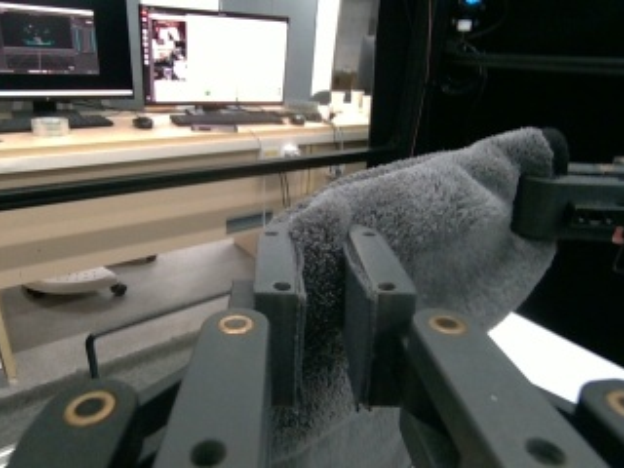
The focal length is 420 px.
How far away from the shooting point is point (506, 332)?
700 millimetres

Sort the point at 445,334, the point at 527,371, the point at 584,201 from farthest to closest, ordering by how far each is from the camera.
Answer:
the point at 527,371
the point at 584,201
the point at 445,334

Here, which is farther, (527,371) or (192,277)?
(192,277)

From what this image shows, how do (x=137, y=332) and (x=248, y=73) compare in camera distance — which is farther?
(x=248, y=73)

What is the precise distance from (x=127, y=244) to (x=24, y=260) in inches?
12.16

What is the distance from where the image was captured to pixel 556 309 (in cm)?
141.9

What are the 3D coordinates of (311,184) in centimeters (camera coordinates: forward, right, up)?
(177.9, -0.9, 20.8)

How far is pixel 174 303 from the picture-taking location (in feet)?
5.72

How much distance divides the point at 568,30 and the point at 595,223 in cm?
137.0

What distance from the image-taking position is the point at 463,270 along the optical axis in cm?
15.8

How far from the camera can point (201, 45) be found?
5.299 feet

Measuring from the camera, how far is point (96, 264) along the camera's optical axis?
1.33m

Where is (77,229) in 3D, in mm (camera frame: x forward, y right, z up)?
(1257, -734, 15)

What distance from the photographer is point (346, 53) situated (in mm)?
4767

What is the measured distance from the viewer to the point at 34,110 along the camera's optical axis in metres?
1.44

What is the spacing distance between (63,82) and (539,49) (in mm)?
1555

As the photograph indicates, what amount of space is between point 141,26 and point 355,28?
12.474 feet
